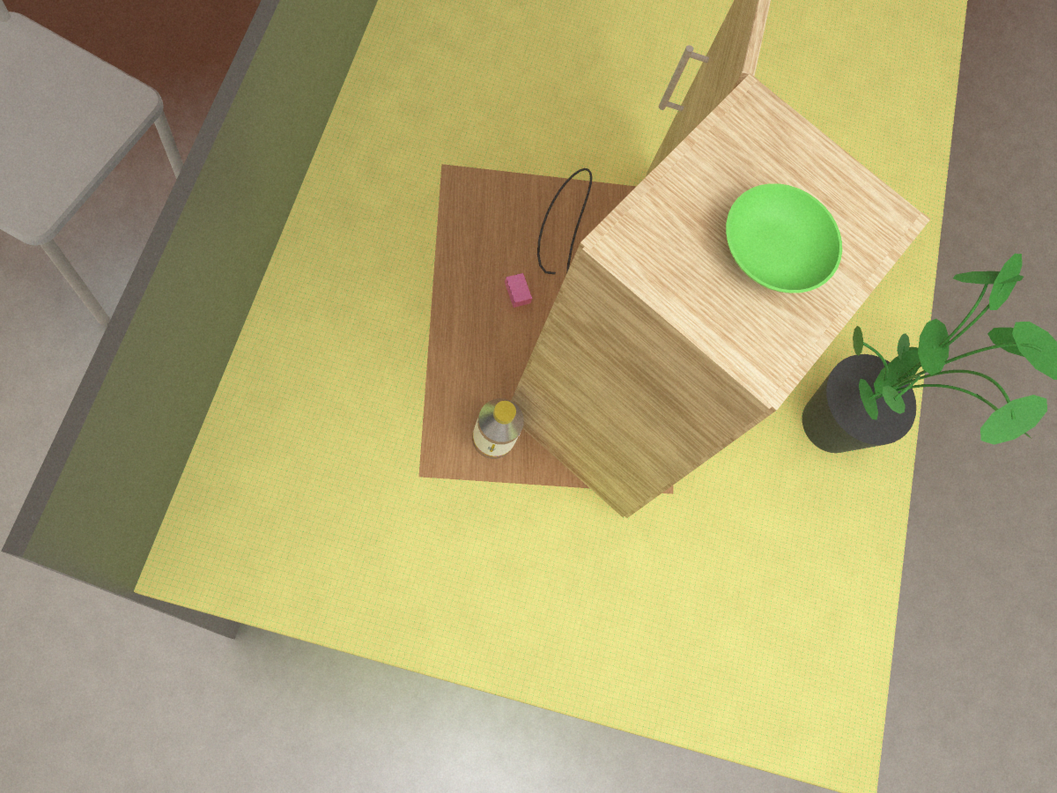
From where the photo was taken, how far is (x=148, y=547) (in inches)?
48.08

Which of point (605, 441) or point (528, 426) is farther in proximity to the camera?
point (528, 426)

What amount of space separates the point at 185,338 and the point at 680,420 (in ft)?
2.015

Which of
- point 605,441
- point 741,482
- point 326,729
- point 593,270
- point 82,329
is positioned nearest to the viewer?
point 593,270

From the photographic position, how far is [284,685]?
2060 mm

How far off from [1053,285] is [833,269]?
2.308 meters

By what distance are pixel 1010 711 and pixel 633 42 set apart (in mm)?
1911

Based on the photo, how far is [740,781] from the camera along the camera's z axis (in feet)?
7.052

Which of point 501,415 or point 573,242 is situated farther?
point 573,242

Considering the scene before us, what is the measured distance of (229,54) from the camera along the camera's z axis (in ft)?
8.393

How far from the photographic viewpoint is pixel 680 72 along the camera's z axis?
126.3 cm

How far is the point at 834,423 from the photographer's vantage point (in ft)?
4.344

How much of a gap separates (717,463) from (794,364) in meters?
0.562

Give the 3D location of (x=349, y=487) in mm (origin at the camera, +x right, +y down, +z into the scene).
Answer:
(-260, 132, 1303)

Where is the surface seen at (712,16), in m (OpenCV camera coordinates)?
(0.344, -0.712, 1.684)

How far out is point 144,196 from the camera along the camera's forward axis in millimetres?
2383

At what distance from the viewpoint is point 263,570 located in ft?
4.098
